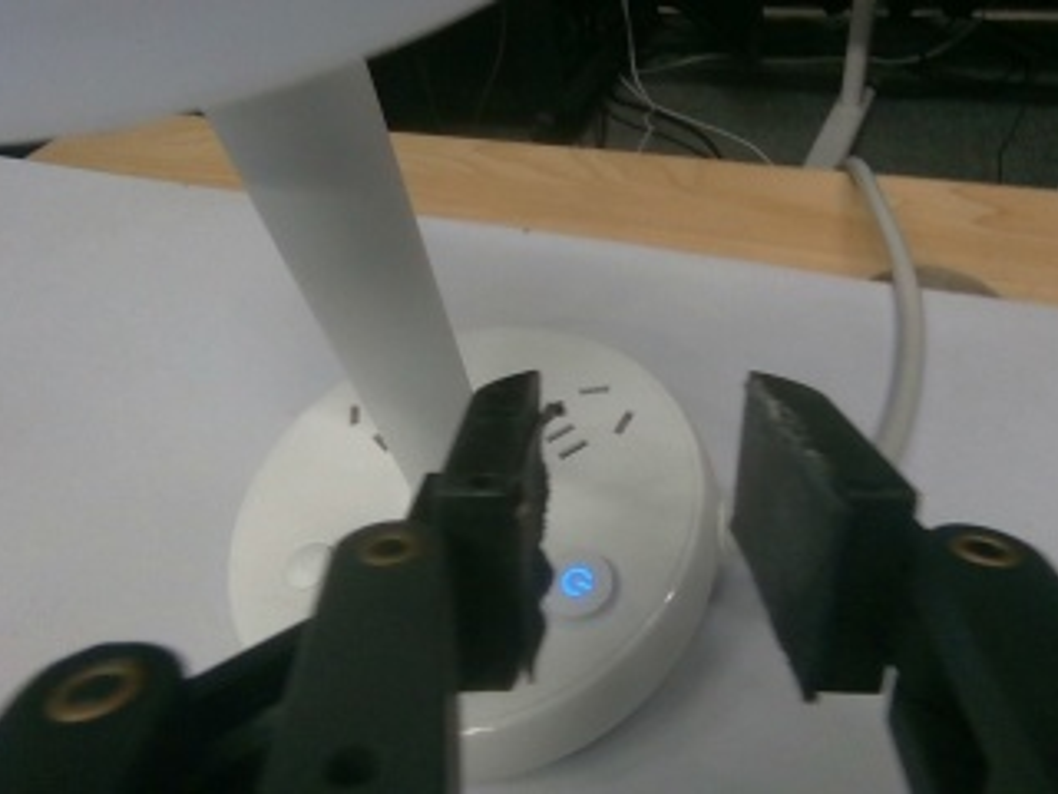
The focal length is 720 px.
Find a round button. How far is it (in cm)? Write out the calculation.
Pixel: (583, 577)
Edge pixels: (580, 557), (580, 617)
Apparent span = 617 - 557 = 60 px
Actual span ≈ 1.2 cm
Distance from the camera = focal length × actual span / apparent span = 720 × 1.2 / 60 = 14.4 cm
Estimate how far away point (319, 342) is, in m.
0.265
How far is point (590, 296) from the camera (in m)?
0.260
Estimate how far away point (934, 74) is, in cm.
160.0
